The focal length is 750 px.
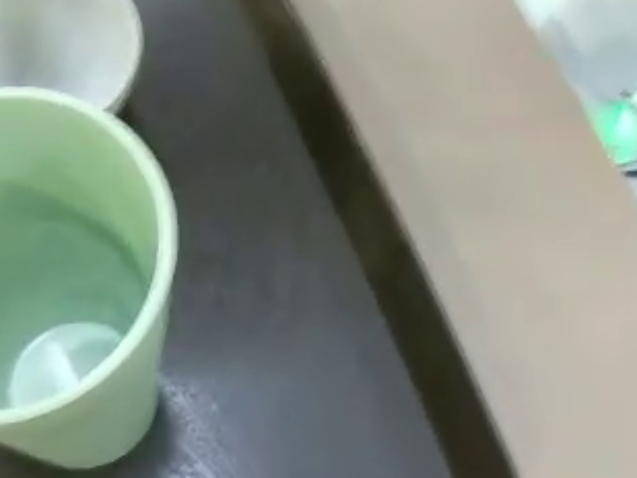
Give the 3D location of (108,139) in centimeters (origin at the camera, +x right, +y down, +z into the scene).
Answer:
(-5.4, -2.6, 18.7)

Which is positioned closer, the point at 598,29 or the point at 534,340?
the point at 534,340

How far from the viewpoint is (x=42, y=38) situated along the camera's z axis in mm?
364

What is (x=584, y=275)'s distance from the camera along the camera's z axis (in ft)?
1.258

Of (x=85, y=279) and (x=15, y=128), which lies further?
(x=85, y=279)

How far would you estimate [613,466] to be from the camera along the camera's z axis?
34.0 cm

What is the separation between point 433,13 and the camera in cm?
44.6

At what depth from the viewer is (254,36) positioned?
1.335 feet

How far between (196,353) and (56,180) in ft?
0.425

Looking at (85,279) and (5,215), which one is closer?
(5,215)

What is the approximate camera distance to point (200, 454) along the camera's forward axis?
30.7 centimetres

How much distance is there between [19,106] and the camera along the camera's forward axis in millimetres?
185

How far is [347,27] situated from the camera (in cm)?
42.8

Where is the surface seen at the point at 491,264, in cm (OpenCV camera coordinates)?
(8.9, 1.3, 37.6)

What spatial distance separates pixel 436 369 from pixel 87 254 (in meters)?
0.160

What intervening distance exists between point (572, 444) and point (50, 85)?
323mm

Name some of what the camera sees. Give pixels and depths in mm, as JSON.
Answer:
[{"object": "white bowl", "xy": [17, 31], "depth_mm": 358}, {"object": "mint green tumbler", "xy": [5, 310], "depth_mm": 277}, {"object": "dark tray", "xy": [326, 322], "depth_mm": 343}]

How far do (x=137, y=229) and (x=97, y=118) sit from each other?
4.3cm
